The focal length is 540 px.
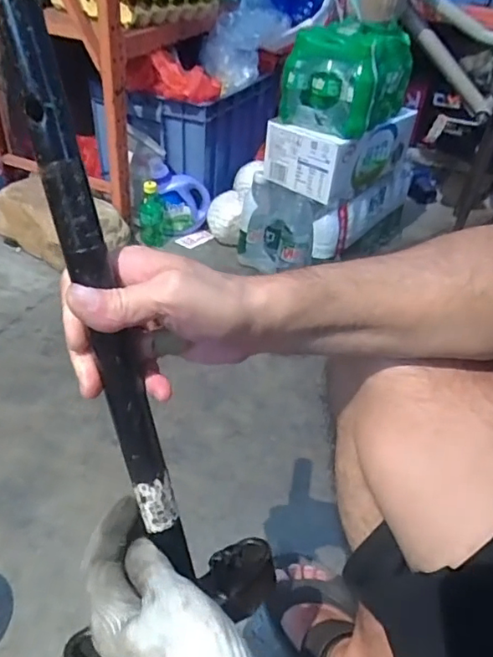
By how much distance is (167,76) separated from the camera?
4.460ft

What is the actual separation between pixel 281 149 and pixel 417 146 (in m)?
1.358

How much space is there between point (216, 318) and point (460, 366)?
0.618 ft

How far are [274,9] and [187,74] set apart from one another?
378mm

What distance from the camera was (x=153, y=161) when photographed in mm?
1439

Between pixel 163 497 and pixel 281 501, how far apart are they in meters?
0.514

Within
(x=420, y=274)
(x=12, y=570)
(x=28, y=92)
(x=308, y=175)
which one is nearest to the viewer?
(x=28, y=92)

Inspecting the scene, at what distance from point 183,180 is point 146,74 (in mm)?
268

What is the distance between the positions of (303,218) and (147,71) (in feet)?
1.851

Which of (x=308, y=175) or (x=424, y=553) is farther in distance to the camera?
(x=308, y=175)

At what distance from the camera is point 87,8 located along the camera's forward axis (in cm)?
135.7

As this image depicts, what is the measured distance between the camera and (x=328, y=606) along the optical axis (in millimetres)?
649

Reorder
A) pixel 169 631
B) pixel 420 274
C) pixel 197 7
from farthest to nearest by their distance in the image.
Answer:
pixel 197 7 > pixel 420 274 > pixel 169 631

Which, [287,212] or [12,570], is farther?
[287,212]

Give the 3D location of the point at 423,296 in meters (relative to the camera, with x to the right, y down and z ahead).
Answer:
(0.111, -0.020, 0.347)

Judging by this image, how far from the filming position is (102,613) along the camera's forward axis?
312 millimetres

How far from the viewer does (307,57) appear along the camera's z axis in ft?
3.566

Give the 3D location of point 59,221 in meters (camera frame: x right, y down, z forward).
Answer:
(-0.098, -0.056, 0.283)

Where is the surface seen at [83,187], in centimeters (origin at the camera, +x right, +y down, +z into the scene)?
(-8.4, -7.2, 28.0)

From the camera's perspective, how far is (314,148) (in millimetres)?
1125

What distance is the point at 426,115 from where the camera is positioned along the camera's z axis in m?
2.287

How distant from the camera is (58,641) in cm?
63.3

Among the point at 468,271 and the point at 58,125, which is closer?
the point at 58,125
